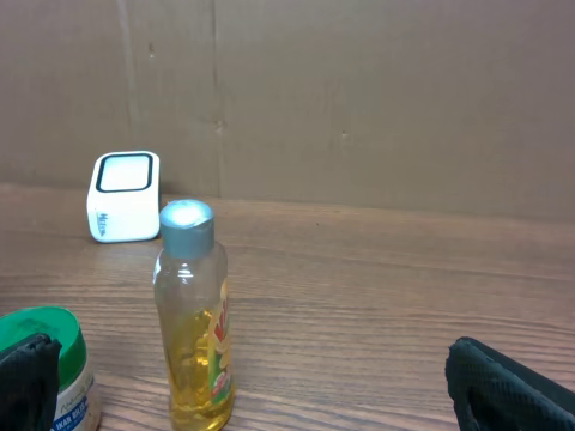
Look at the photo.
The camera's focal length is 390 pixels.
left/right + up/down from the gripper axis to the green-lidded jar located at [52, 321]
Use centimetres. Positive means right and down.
-13.9, 9.8
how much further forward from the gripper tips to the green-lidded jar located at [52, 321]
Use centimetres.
12.8
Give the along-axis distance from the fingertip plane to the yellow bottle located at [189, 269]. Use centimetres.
11.9
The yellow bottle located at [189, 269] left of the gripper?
yep
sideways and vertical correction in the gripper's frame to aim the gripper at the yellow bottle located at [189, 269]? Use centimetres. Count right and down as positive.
-4.3, 5.2
